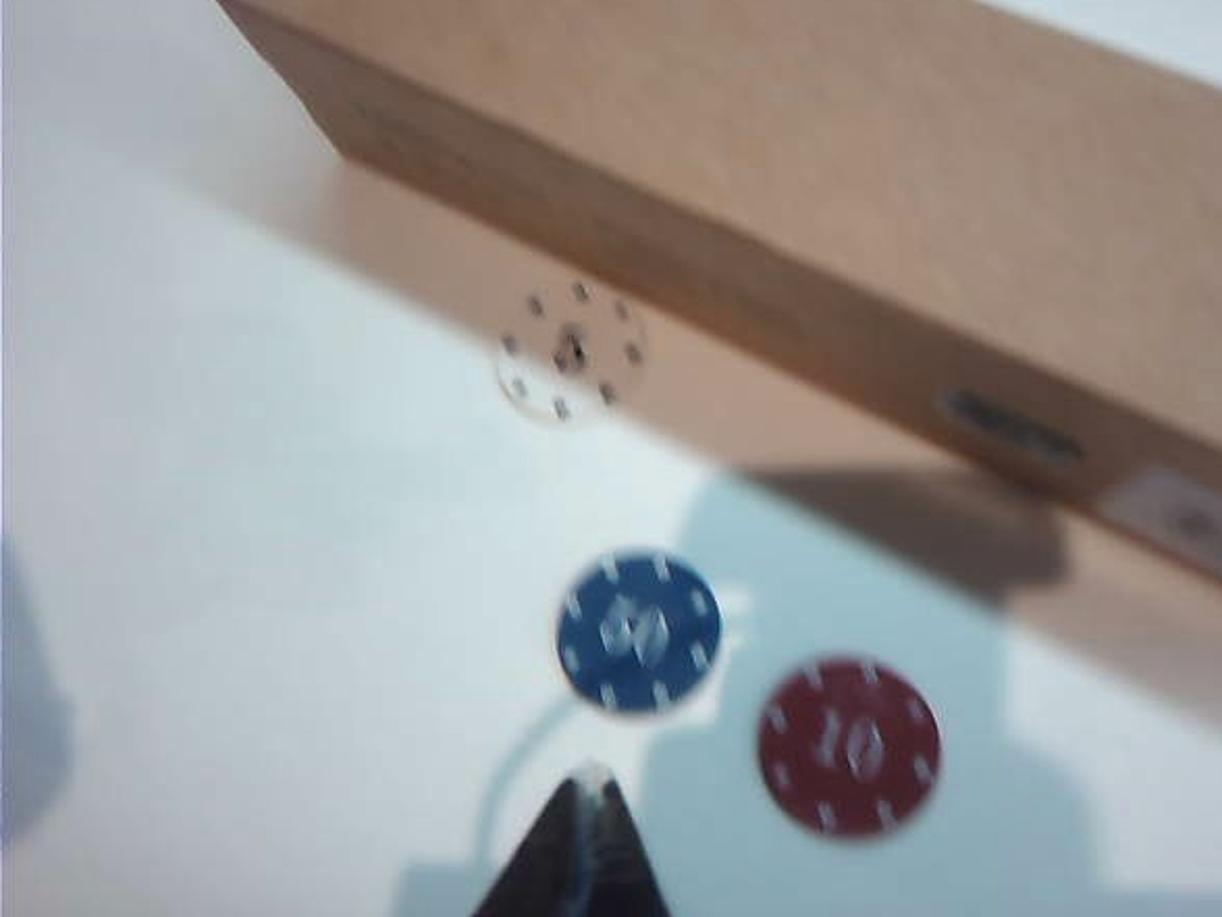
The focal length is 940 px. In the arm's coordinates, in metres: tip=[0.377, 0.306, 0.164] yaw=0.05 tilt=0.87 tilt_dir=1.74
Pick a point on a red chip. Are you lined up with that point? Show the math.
Red chip: pixel (846, 735)
Where the gripper would land, going straight down: (718, 751)
Gap right in the image ~ 0.028 m
Gap up in the image ~ 0.005 m
Image right, in the arm's axes = (cos(yaw), sin(yaw)) = (cos(0.05), sin(0.05)) = (0.999, 0.050)
Image up, in the arm's axes = (-sin(yaw), cos(yaw)) = (-0.050, 0.999)
Move = gap right * image right + gap up * image up = 0.028 * (0.999, 0.050) + 0.005 * (-0.050, 0.999) = (0.028, 0.006) m
Goal = tip + move = (0.377, 0.306) + (0.028, 0.006) = (0.405, 0.312) m
Length of the move = sqrt(0.028**2 + 0.006**2) = 0.029 m
Lined up (within 0.02 m)? 0.029 >= 0.02, so no
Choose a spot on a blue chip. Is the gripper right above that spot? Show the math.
Blue chip: pixel (639, 624)
Where the gripper would land, going straight down: (718, 751)
Gap right in the image ~ -0.019 m
Gap up in the image ~ 0.027 m
Image right, in the arm's axes = (cos(yaw), sin(yaw)) = (cos(0.05), sin(0.05)) = (0.999, 0.050)
Image up, in the arm's axes = (-sin(yaw), cos(yaw)) = (-0.050, 0.999)
Move = gap right * image right + gap up * image up = -0.019 * (0.999, 0.050) + 0.027 * (-0.050, 0.999) = (-0.020, 0.026) m
Goal = tip + move = (0.377, 0.306) + (-0.020, 0.026) = (0.357, 0.332) m
Length of the move = sqrt((-0.020)**2 + 0.026**2) = 0.033 m
Lined up (within 0.02 m)? 0.033 >= 0.02, so no
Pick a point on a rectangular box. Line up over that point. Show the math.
Rectangular box: pixel (1031, 242)
Where the gripper would land, going straight down: (718, 751)
Gap right in the image ~ 0.061 m
Gap up in the image ~ 0.087 m
Image right, in the arm's axes = (cos(yaw), sin(yaw)) = (cos(0.05), sin(0.05)) = (0.999, 0.050)
Image up, in the arm's axes = (-sin(yaw), cos(yaw)) = (-0.050, 0.999)
Move = gap right * image right + gap up * image up = 0.061 * (0.999, 0.050) + 0.087 * (-0.050, 0.999) = (0.057, 0.090) m
Goal = tip + move = (0.377, 0.306) + (0.057, 0.090) = (0.434, 0.396) m
Length of the move = sqrt(0.057**2 + 0.090**2) = 0.107 m
Lined up already (within 0.02 m)? 0.107 >= 0.02, so no
